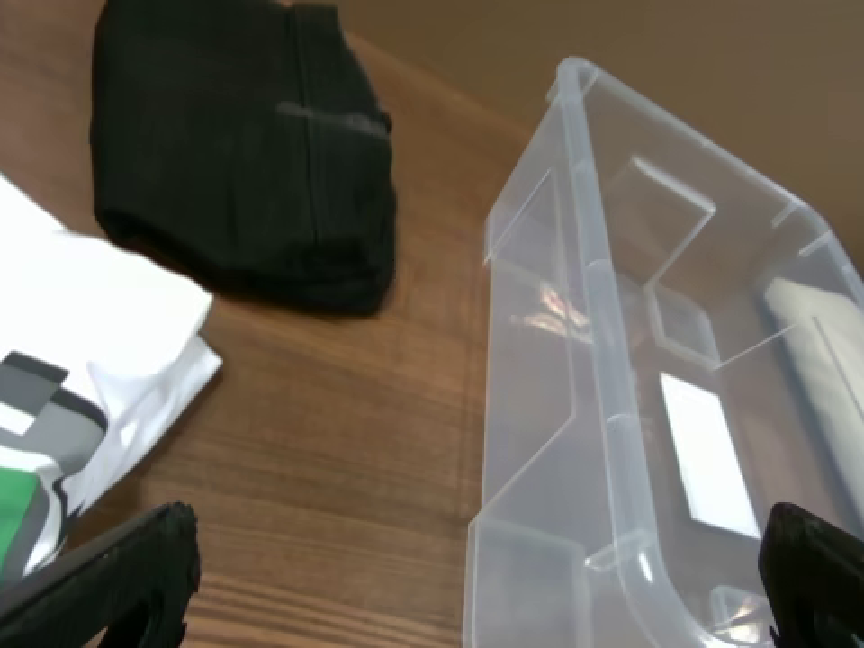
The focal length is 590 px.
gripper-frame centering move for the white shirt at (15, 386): 15.2 cm left / 2.8 cm down.
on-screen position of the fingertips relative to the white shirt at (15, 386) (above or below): Below.
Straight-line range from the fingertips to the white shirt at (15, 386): 17.8 cm.
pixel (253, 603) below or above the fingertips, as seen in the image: Below.
